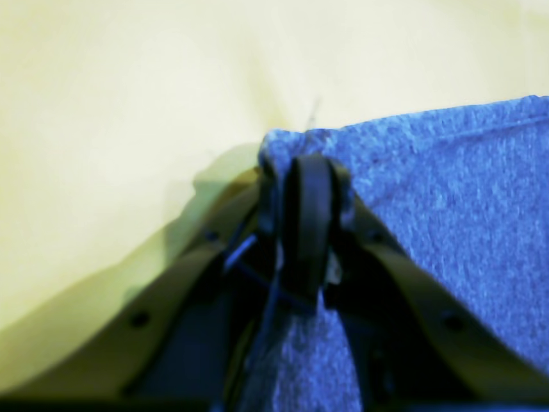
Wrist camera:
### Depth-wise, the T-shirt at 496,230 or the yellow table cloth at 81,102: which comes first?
the yellow table cloth

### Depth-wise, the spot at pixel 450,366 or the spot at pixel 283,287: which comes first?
the spot at pixel 450,366

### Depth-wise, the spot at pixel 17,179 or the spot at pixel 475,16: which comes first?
the spot at pixel 17,179

